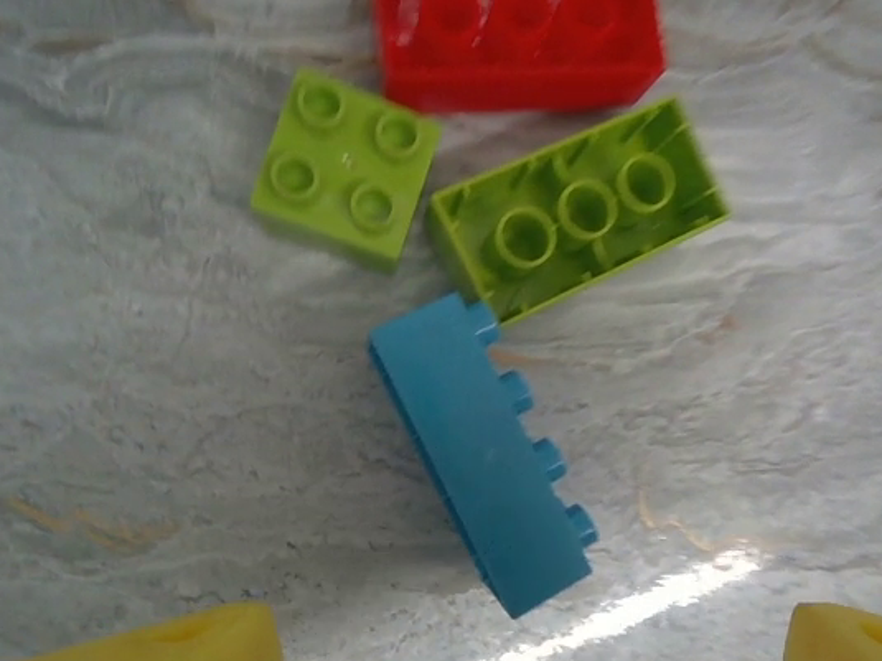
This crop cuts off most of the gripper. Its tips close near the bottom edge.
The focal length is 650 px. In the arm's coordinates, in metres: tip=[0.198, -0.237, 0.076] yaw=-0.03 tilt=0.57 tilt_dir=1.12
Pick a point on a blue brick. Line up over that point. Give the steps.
Blue brick: at (493, 477)
Going straight down, the gripper lands at: (486, 587)
Offset right in the picture ≈ 0.000 m
Offset up in the picture ≈ 0.022 m
Picture right, in the arm's axes = (cos(yaw), sin(yaw)) = (cos(-0.03), sin(-0.03)) = (1.000, -0.030)
Picture up, in the arm's axes = (-sin(yaw), cos(yaw)) = (0.030, 1.000)
Move = offset right × picture right + offset up × picture up = 0.000 × (1.000, -0.030) + 0.022 × (0.030, 1.000) = (0.001, 0.022) m
Goal = tip + move = (0.198, -0.237) + (0.001, 0.022) = (0.199, -0.215) m
Distance to move = √(0.001² + 0.022²) = 0.022 m
Lined up before moving (within 0.02 m)? 0.022 ≥ 0.02, so no
